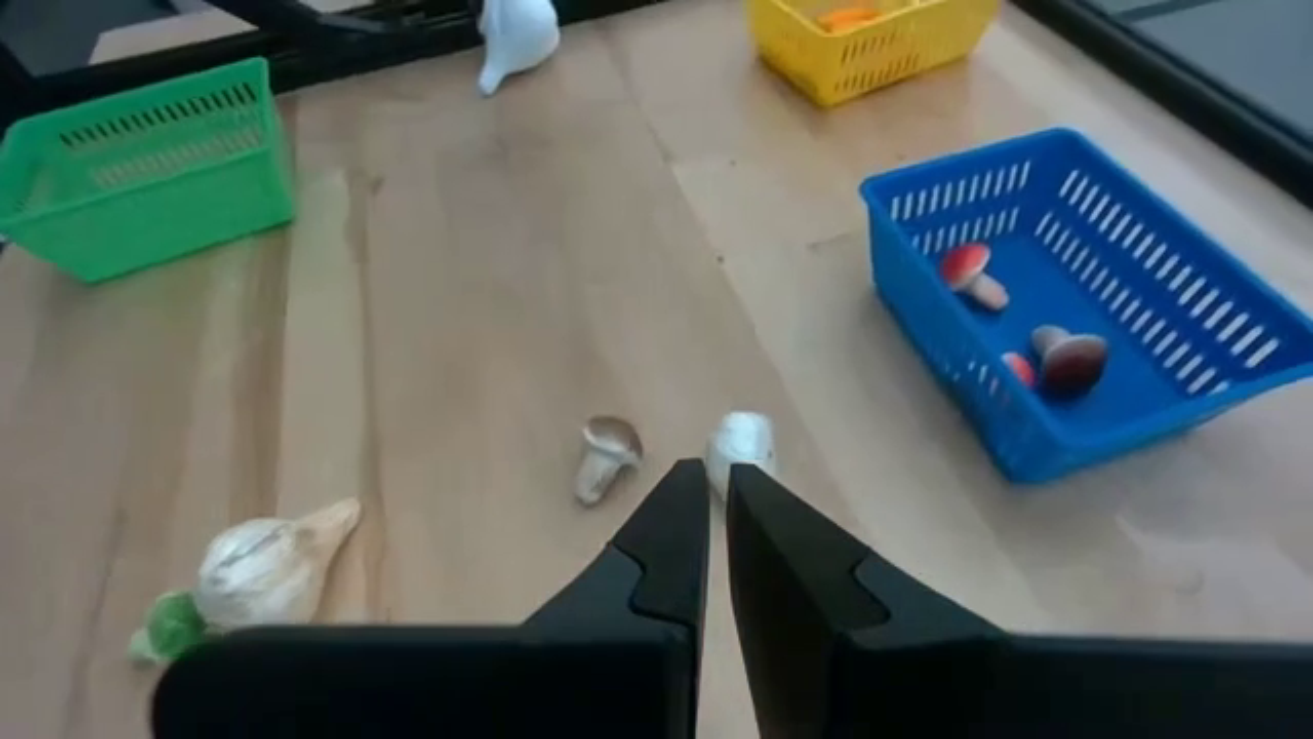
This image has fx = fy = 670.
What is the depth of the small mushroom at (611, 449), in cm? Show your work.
Actual size ≈ 3.1 cm
Edge pixels: (606, 491), (616, 418)
Apparent size = √((616 - 606)² + (491 - 418)²) = 74 px
Depth = focal length × actual size / apparent size = 670 × 3.1 / 74 = 28.1 cm
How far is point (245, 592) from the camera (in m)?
0.23
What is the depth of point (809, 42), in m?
0.40
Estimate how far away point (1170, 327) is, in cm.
28.3
